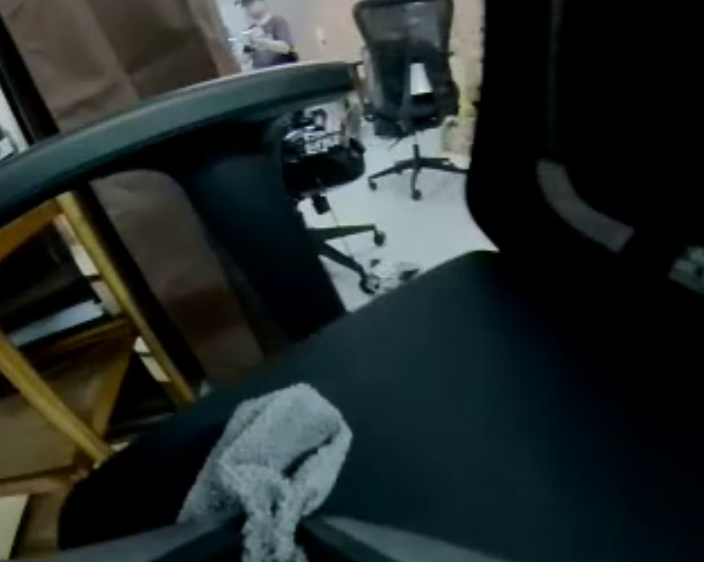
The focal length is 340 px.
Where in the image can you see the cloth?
[276, 452]

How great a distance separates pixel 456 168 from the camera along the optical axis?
238.4 cm

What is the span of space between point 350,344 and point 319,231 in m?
1.279

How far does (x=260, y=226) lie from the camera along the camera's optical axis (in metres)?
0.227

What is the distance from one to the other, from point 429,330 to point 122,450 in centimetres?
23.4

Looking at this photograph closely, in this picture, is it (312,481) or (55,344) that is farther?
(55,344)

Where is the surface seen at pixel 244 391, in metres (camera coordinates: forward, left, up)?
(0.213, 0.071, -0.074)

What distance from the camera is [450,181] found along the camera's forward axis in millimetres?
2334

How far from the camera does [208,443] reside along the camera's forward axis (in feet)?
0.592

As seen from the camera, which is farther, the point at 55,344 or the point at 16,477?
the point at 55,344

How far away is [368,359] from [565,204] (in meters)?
0.214

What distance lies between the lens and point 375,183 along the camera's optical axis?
232.0 cm

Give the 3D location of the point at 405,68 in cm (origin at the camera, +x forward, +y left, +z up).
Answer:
(179.7, -31.5, 115.7)

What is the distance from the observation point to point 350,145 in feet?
3.729

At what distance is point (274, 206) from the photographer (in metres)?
0.229

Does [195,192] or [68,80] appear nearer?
[195,192]

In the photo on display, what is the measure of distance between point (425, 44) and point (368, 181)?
0.907 m

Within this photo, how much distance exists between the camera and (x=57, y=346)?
0.447 m

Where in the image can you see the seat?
[576,443]
